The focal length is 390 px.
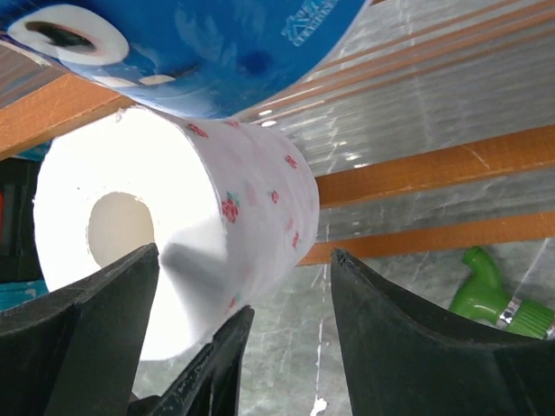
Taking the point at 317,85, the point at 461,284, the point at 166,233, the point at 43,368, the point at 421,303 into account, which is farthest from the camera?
the point at 317,85

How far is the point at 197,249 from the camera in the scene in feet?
0.482

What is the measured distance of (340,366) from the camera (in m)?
0.400

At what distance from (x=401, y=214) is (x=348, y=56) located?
0.171 m

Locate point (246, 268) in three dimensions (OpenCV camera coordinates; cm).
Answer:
(-1.3, 2.5, 15.9)

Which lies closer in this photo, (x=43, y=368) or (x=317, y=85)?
(x=43, y=368)

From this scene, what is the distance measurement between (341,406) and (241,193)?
327 mm

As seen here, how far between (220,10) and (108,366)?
0.090 meters

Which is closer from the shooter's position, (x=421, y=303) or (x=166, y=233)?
(x=421, y=303)

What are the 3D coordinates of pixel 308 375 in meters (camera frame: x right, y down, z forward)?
(0.032, 0.177, 0.415)

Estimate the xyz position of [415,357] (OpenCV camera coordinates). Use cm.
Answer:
(2.4, 2.5, 6.8)

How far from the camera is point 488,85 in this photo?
1.145ft

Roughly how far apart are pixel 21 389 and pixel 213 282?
87 millimetres

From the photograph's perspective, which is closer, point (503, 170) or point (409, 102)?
point (503, 170)

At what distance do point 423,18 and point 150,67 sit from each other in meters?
0.368

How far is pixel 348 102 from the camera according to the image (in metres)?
0.404

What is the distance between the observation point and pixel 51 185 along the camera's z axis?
7.28 inches

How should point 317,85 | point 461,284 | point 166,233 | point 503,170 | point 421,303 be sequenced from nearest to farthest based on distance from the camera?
point 421,303, point 166,233, point 503,170, point 461,284, point 317,85

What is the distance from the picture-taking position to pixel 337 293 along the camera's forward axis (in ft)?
0.443

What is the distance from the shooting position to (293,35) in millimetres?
87

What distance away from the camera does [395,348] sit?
78mm

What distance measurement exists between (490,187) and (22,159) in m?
0.514

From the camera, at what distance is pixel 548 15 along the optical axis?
332 millimetres
